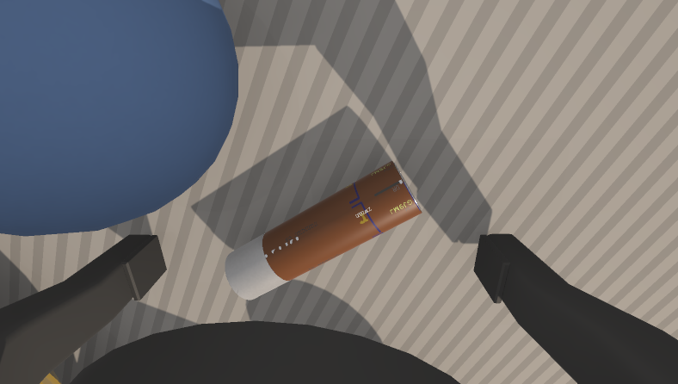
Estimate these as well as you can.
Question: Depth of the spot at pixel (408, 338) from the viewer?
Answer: The spot at pixel (408, 338) sits about 0.130 metres away.

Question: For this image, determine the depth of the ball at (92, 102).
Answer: Somewhere near 0.038 metres.

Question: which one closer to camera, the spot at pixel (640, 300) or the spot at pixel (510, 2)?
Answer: It's the spot at pixel (510, 2).

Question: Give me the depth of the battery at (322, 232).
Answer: About 0.091 metres from the camera.

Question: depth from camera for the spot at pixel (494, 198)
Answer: It's about 0.105 metres away.

